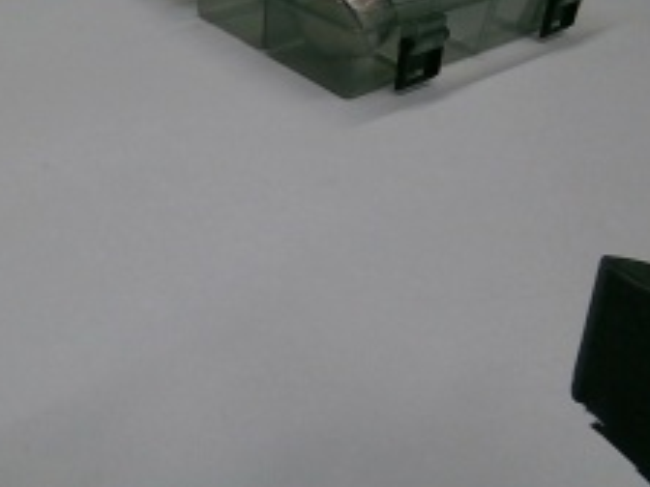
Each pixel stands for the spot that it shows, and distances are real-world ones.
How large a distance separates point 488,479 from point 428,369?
3.4 centimetres

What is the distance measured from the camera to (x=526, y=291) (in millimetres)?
213

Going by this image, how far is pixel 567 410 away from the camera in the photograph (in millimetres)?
177

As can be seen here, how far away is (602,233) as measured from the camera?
244mm

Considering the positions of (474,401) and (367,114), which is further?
(367,114)

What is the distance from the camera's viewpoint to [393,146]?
274mm

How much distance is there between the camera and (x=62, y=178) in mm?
228

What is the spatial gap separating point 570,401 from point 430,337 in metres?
0.039

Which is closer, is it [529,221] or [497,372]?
[497,372]

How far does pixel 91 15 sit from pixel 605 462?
0.335 meters

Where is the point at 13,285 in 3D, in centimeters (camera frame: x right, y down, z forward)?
(-9.6, 1.3, 18.1)

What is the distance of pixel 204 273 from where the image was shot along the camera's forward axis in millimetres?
198

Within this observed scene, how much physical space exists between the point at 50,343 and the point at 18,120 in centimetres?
13.2

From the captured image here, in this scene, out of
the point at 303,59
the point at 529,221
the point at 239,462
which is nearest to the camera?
the point at 239,462

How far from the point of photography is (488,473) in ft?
0.517

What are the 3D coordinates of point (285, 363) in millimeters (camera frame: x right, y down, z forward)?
(-11, 34, 175)

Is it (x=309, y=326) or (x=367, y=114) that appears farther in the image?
(x=367, y=114)

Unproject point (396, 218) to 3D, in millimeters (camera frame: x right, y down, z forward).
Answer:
(25, -9, 234)

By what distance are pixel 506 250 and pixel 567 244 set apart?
24 mm

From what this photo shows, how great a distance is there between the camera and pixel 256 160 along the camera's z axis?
254 mm

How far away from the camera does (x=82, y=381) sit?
0.159m

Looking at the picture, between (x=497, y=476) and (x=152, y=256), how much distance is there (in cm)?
11.9

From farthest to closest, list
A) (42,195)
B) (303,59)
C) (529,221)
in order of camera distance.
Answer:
(303,59) → (529,221) → (42,195)
